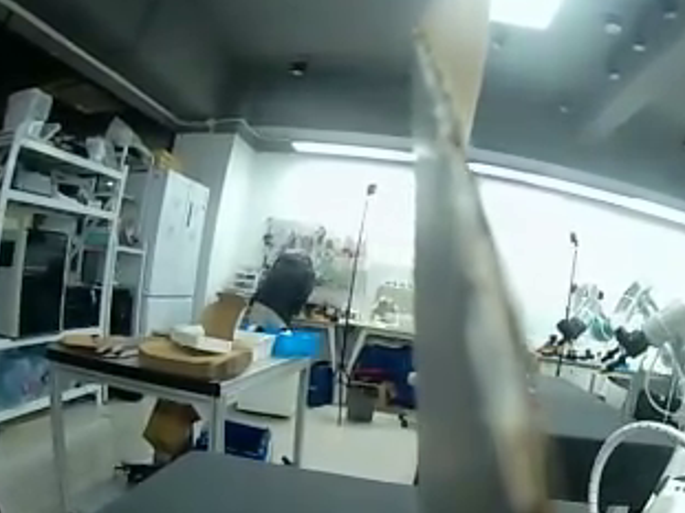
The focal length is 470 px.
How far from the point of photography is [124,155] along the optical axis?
3223mm

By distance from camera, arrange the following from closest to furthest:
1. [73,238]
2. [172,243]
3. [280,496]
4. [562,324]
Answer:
[280,496], [562,324], [73,238], [172,243]

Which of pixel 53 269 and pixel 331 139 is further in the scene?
pixel 331 139

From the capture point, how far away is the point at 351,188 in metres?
5.07

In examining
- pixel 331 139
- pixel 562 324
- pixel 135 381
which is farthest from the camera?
pixel 331 139

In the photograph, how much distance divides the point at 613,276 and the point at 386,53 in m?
3.38

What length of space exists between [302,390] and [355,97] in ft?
11.03

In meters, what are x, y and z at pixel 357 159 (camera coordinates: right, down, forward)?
(0.142, -1.087, 5.126)

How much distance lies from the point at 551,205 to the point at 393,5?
2.85m

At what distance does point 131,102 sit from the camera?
3.82 metres

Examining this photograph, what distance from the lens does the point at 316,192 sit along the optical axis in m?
5.12

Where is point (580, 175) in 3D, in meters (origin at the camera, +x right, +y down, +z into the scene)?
(2.358, -0.933, 4.272)

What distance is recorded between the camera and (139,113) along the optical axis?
13.877 ft

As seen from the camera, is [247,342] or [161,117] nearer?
[247,342]

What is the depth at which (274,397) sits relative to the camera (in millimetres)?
3657

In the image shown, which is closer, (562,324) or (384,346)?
(562,324)

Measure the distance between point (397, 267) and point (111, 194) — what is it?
2923 mm

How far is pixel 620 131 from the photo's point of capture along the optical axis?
4.13m

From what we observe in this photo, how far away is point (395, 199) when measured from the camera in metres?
4.98

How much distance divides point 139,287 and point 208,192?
1.25 meters

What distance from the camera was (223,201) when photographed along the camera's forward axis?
15.102 feet

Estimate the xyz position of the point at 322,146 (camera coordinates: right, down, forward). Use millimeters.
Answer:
(-248, -1214, 5018)

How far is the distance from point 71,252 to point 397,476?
269.9cm
